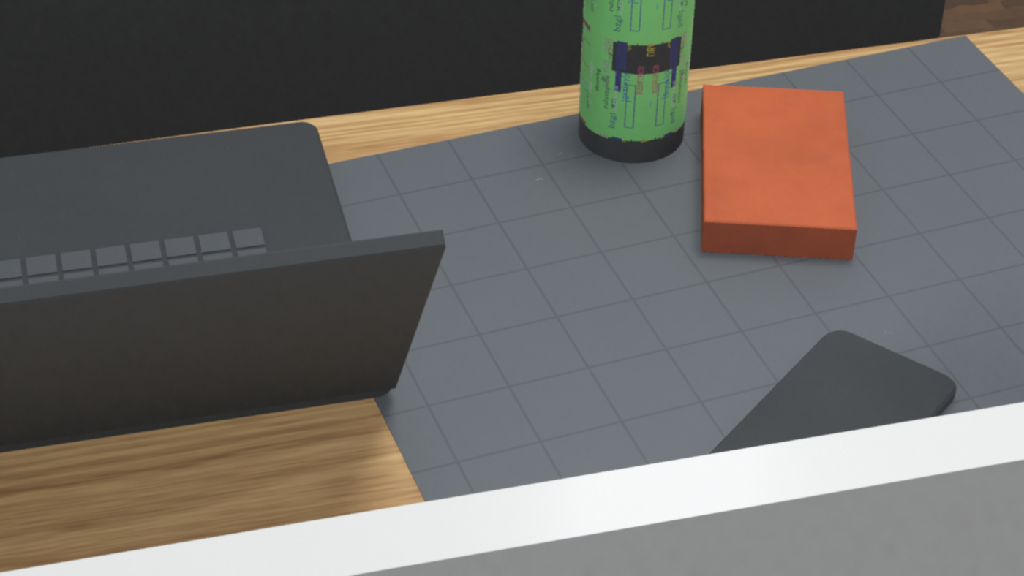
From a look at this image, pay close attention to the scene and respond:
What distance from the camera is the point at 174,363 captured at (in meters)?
1.017

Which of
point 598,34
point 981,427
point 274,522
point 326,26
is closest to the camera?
point 981,427

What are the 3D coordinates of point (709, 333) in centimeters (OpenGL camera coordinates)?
(10.7, -2.5, -118.6)

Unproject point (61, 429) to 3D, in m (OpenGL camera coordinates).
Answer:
(-0.224, -0.070, -1.089)

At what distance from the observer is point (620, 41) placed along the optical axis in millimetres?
1257

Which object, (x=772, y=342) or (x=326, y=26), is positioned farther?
(x=326, y=26)

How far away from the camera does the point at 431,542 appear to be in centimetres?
52.9

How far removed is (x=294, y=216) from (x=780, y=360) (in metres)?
0.287

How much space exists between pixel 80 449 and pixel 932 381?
1.446 ft

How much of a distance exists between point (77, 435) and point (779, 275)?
397 millimetres

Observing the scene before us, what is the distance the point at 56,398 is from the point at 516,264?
11.77 inches

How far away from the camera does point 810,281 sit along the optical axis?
4.012 ft

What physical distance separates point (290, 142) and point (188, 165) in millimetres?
63

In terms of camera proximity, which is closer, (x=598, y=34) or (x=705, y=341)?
(x=705, y=341)

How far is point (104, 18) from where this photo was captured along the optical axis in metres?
1.603

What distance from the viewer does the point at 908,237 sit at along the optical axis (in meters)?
1.256

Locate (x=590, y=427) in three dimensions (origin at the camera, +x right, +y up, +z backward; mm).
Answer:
(40, -72, -1125)

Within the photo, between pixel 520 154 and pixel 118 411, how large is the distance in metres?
0.338

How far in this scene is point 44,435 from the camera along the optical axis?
1.093 meters

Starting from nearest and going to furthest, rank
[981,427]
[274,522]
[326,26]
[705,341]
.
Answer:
[981,427]
[274,522]
[705,341]
[326,26]

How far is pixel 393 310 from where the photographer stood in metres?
1.003

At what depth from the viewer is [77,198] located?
125.0 centimetres
